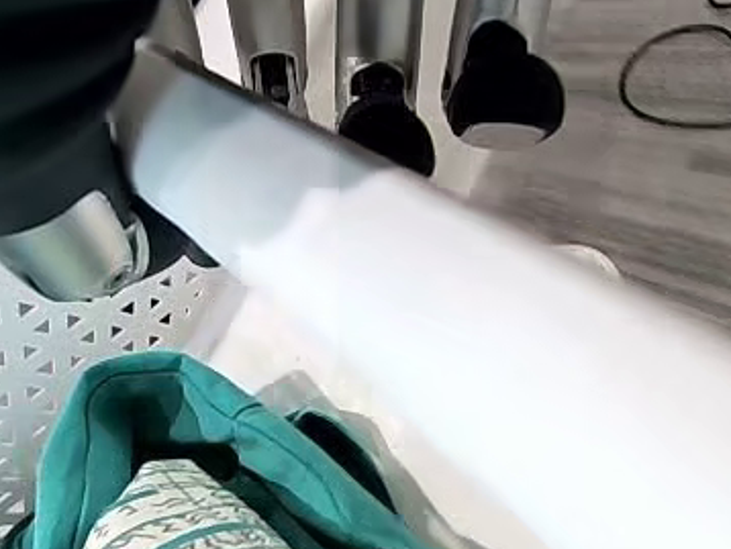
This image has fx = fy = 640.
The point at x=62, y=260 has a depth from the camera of 7.9 centimeters.
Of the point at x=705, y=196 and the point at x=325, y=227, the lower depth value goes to the point at x=325, y=227.
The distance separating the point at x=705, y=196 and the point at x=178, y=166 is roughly 71.7 centimeters.
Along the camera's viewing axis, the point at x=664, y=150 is 73.7 centimeters out.
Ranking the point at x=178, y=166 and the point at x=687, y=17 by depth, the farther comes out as the point at x=687, y=17.
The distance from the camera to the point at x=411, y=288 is 6.1 centimeters.
